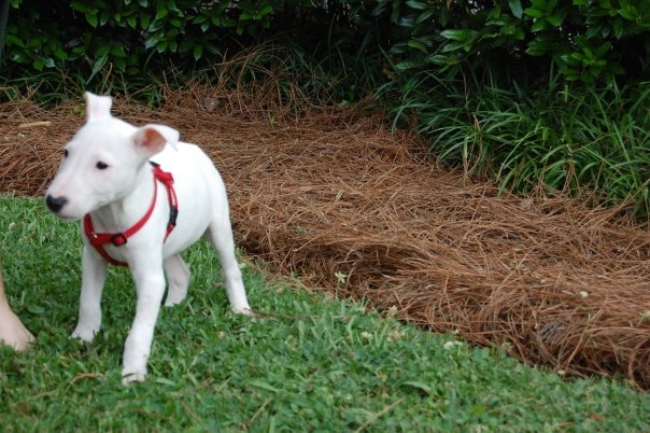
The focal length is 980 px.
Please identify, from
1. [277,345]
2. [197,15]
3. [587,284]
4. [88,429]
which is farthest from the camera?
[197,15]

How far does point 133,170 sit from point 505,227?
2956 millimetres

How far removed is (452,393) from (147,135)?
157 cm

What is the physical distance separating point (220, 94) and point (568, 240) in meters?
3.53

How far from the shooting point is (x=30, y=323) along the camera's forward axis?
4.38 meters

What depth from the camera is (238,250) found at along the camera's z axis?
18.8 feet

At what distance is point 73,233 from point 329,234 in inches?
59.1

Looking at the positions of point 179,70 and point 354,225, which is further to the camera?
point 179,70

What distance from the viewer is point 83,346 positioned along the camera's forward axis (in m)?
4.16

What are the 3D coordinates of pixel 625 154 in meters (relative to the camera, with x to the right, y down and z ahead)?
(1.94, -0.40, 6.30)

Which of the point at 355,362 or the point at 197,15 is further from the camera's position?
the point at 197,15

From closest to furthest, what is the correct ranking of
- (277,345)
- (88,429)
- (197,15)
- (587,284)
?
(88,429) < (277,345) < (587,284) < (197,15)

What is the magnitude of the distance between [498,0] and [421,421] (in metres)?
3.93

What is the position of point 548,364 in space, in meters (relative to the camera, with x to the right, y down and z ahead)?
(1.07, 0.71, 4.70)

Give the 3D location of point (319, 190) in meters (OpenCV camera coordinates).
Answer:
(-0.04, -0.18, 6.55)

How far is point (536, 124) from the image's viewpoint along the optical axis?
662cm

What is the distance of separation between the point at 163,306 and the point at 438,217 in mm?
2147

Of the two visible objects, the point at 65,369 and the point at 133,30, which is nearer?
the point at 65,369

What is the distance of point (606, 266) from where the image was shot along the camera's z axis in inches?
218

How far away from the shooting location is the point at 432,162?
23.4ft

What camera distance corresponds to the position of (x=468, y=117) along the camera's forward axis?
7.11 meters

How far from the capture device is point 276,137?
7.58 m

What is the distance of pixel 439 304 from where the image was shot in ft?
16.5
